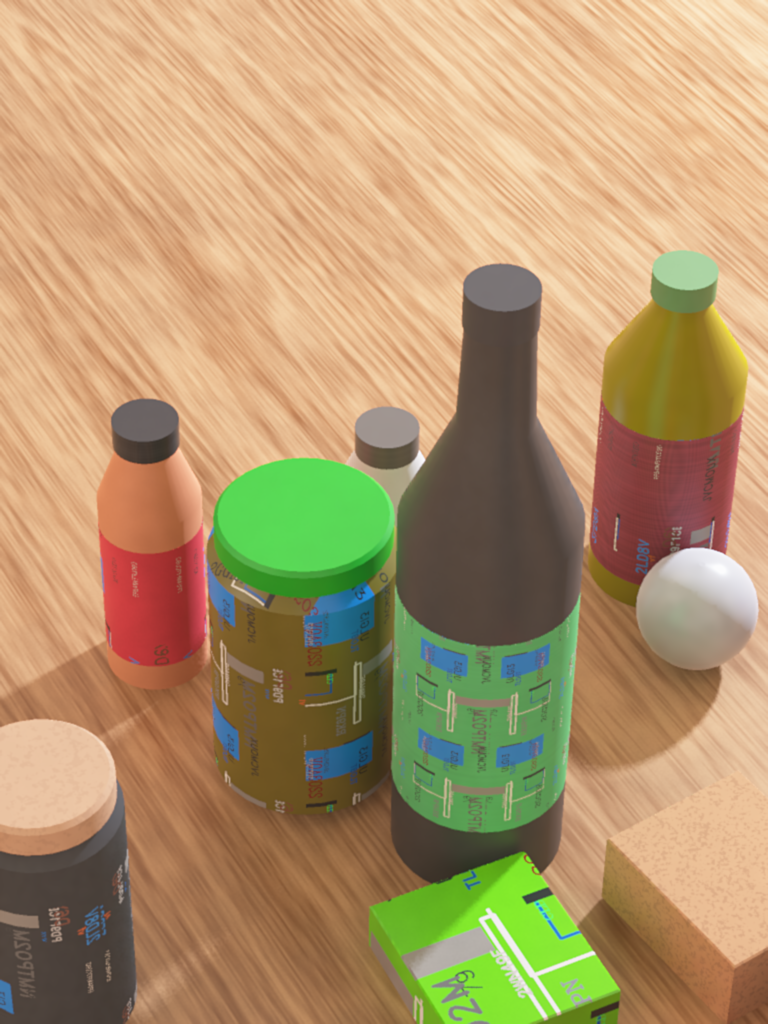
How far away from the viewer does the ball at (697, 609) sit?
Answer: about 1.32 metres
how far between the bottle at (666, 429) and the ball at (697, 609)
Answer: about 0.08 metres
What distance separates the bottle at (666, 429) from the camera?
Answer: about 1.32 metres
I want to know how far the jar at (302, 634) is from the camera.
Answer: about 1.21 metres
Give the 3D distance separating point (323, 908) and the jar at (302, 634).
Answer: about 0.13 metres
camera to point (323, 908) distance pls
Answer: about 1.25 metres
